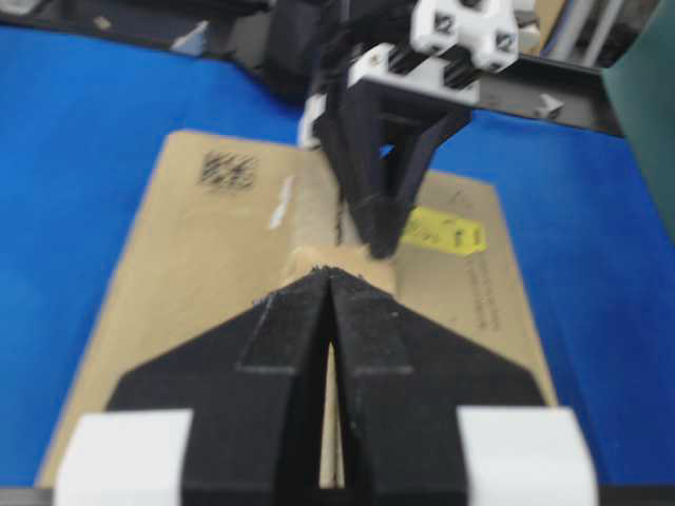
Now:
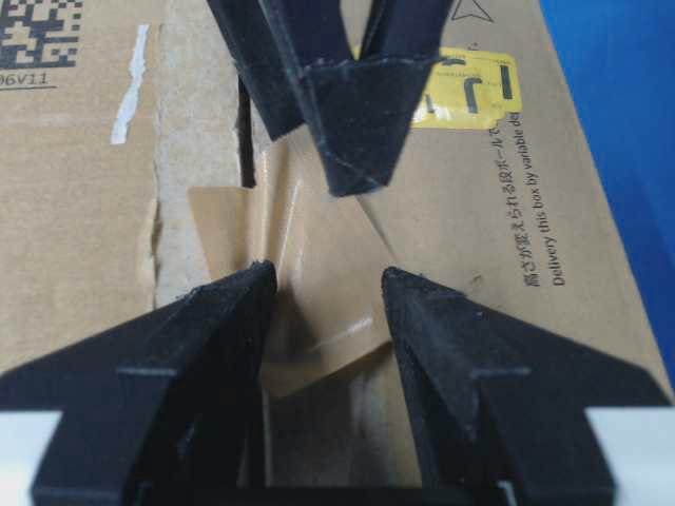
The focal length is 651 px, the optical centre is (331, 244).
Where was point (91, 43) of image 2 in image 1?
[260, 181]
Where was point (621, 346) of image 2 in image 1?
[527, 363]
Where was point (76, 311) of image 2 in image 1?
[250, 295]
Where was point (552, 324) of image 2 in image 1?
[491, 346]
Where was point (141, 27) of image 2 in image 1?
[286, 178]
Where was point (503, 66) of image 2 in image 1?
[476, 229]
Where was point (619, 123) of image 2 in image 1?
[553, 300]
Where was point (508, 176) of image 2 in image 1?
[475, 278]
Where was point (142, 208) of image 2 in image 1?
[284, 258]
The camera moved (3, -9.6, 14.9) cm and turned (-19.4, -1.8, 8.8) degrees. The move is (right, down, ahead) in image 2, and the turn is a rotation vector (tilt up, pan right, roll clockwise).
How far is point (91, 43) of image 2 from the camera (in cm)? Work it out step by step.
In image 1: (260, 181)
Lens distortion: small
With the camera's turn undone = (260, 181) rotated by (19.4, 1.8, -8.8) degrees = (247, -45)
Disparity in x = 247 - 91 = 156 px
Pixels from centre = 247 - 331 = -84 px
Depth = (focal length * move right - pixels from centre * move ahead) / disparity = (651 * 3 - (-84) * 14.9) / 156 = (1953 - (-1251.6)) / 156 = 3204.6 / 156 = 20.5 cm
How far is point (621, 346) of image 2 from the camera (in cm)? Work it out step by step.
In image 1: (527, 363)
Lens distortion: small
With the camera's turn undone = (527, 363) rotated by (19.4, 1.8, -8.8) degrees = (549, 108)
Disparity in y = 108 - 346 = -238 px
Pixels from centre = 108 - 244 = -136 px
Depth = (focal length * move down - pixels from centre * move ahead) / disparity = (651 * (-9.6) - (-136) * 14.9) / (-238) = (-6249.6 - (-2026.4)) / (-238) = -4223.2 / (-238) = 17.7 cm
